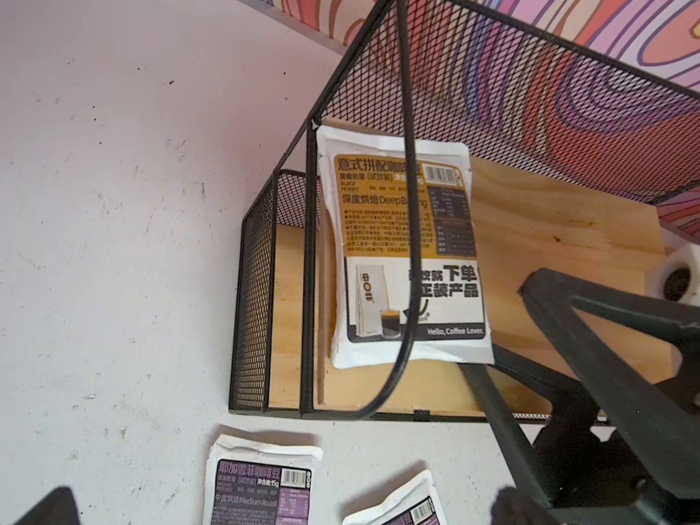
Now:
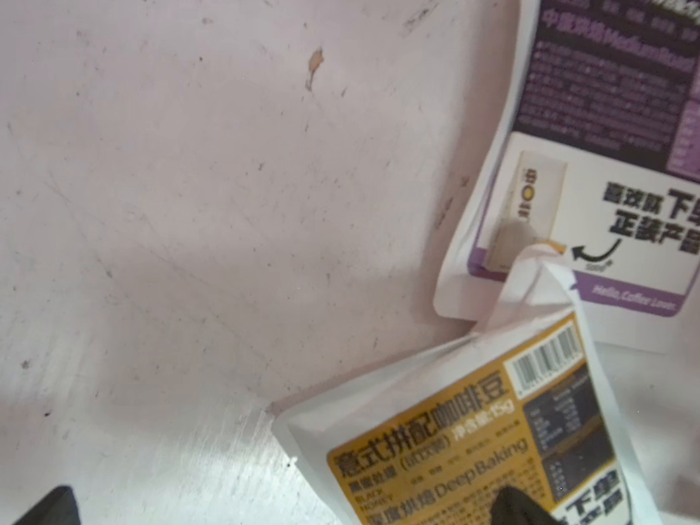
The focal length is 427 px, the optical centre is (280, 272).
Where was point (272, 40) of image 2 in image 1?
[109, 524]
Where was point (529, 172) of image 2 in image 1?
out of view
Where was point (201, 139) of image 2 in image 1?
out of view
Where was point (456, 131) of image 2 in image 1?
out of view
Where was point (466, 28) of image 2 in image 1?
[190, 498]
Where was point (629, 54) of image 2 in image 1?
[249, 505]
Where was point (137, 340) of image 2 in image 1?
out of view
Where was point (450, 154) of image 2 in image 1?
out of view
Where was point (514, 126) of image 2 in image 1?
out of view
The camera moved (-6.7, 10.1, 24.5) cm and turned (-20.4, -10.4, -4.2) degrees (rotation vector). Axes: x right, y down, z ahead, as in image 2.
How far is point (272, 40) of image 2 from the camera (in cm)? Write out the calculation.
In image 1: (109, 524)
Lens distortion: small, but non-square pixels can throw off triangulation
Depth by eye ≈ 11.6 cm
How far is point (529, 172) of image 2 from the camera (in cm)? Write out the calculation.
In image 1: out of view, so can't triangulate
Depth by eye ≈ 12.3 cm
